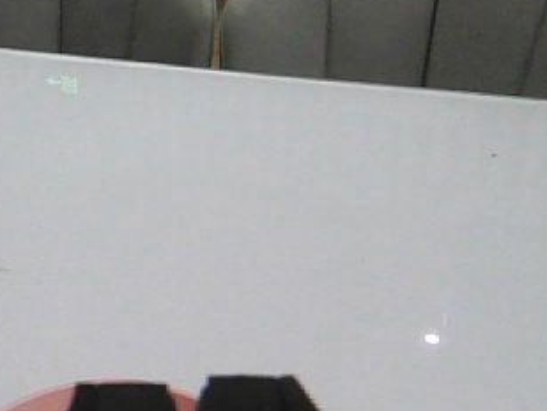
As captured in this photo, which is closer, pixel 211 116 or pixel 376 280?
pixel 376 280

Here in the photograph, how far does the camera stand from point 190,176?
0.675m

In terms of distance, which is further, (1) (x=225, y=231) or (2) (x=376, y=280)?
(1) (x=225, y=231)

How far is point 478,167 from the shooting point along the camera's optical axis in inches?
27.95

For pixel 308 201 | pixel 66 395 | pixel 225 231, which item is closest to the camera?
pixel 66 395

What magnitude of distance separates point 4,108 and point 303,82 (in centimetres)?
28.8

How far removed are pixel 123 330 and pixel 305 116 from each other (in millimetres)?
343

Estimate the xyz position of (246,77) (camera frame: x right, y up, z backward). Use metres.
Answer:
(-0.026, 0.127, -0.863)

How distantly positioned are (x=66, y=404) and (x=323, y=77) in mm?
819

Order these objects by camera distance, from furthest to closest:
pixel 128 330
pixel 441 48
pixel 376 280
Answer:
1. pixel 441 48
2. pixel 376 280
3. pixel 128 330

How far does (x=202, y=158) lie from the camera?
2.310 feet

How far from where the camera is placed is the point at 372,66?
1123 mm

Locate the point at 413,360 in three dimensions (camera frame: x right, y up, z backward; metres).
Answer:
(0.076, -0.085, -0.495)

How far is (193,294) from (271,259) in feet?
0.217

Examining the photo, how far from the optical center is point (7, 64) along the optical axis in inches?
34.40

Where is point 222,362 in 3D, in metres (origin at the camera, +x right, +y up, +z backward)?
(-0.028, -0.087, -0.483)

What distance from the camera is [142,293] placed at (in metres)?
0.535

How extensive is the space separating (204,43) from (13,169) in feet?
1.424

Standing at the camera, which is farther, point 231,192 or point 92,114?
point 92,114

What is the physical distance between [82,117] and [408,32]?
501 millimetres

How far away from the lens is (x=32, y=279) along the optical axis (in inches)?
21.30

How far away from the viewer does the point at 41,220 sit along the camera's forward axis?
23.83 inches

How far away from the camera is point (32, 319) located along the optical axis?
504mm
